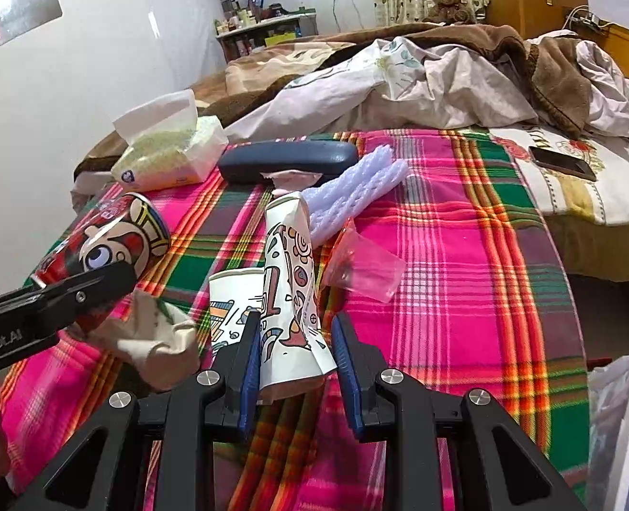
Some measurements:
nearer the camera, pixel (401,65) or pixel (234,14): pixel (401,65)
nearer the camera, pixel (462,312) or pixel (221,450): pixel (221,450)
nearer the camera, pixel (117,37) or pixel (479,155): pixel (479,155)
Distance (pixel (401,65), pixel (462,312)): 550 mm
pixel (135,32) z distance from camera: 1107 mm
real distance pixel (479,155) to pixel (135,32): 1893 mm
